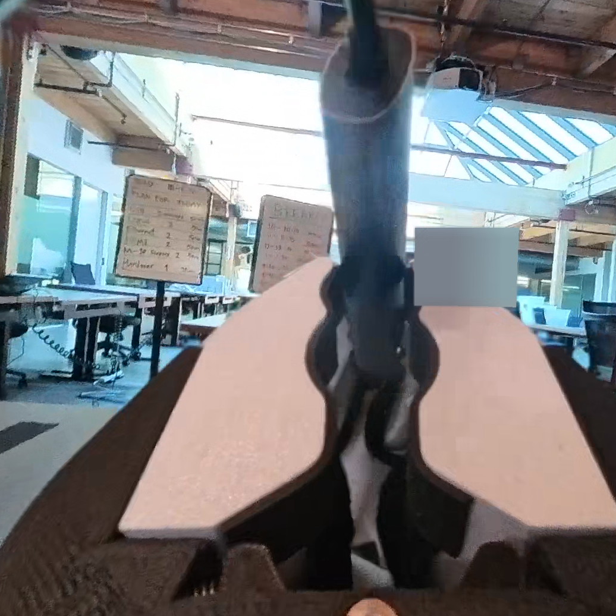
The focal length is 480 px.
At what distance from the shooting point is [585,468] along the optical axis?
6.5 cm

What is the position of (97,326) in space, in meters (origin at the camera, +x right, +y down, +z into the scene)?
(-1.754, 0.165, 4.446)

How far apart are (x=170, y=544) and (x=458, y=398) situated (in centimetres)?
4.8

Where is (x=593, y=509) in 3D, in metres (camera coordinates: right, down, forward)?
(0.039, 0.027, 0.060)

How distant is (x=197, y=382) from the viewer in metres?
0.09

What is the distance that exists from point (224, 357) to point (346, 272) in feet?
0.13

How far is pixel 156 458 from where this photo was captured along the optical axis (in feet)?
0.25

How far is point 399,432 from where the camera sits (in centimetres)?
15.8

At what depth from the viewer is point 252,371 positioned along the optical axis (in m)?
0.09

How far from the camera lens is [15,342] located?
4819 millimetres

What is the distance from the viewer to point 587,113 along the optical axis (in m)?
4.21

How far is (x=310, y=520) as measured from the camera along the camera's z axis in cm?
7.3
